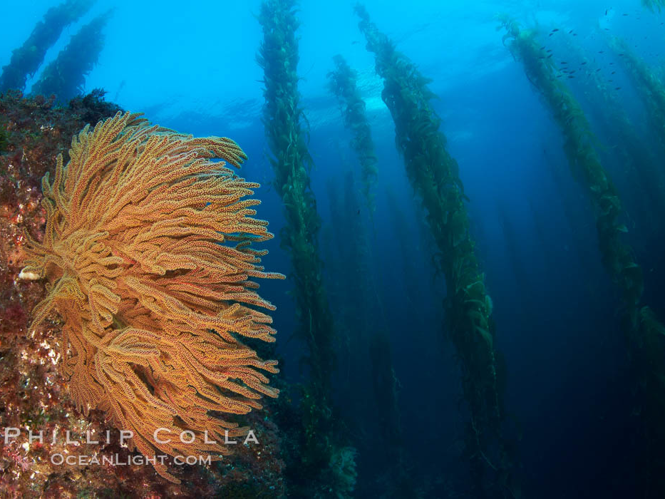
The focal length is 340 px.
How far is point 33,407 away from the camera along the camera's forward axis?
198cm

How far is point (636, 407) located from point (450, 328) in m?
4.49

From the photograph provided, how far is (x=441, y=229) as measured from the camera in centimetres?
681

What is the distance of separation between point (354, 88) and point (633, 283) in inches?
472

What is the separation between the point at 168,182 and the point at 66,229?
24.7 inches

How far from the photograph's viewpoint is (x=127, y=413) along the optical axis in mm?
2080

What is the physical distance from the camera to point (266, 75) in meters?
10.1

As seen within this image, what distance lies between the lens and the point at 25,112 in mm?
2475

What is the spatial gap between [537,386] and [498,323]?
28.9ft

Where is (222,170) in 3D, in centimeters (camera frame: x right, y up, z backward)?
(-76, 55, -238)

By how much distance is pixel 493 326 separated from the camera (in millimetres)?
6124

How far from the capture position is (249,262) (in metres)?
2.30

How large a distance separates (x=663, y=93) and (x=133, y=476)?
14.3 metres

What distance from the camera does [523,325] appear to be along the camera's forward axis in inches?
845

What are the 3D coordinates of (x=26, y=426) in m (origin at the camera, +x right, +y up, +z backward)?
(-1.66, -0.96, -1.93)

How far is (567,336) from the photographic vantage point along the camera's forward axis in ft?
58.3

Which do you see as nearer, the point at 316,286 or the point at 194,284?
the point at 194,284

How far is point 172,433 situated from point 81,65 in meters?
18.9

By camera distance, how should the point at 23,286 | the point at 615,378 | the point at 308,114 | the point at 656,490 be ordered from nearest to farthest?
the point at 23,286
the point at 656,490
the point at 615,378
the point at 308,114

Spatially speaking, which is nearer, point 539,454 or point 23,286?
point 23,286

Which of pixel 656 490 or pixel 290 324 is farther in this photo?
pixel 290 324

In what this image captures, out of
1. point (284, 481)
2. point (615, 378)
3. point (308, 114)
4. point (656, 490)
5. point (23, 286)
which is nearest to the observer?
point (23, 286)

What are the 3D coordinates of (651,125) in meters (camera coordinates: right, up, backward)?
(10.51, 4.09, -10.66)
